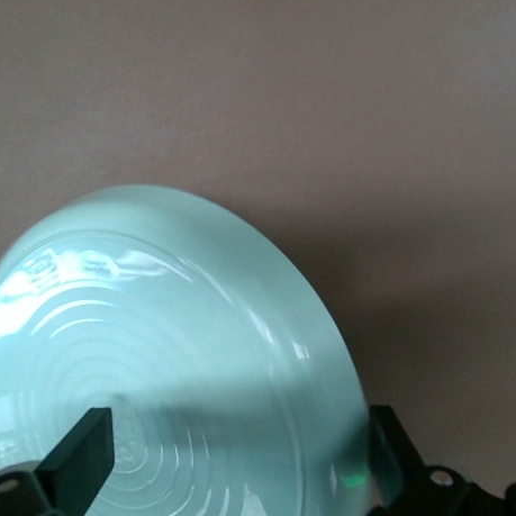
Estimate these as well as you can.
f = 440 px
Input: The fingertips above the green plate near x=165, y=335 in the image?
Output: no
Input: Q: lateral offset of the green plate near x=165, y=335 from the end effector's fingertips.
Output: left by 2.3 cm
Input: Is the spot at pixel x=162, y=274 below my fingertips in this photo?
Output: no
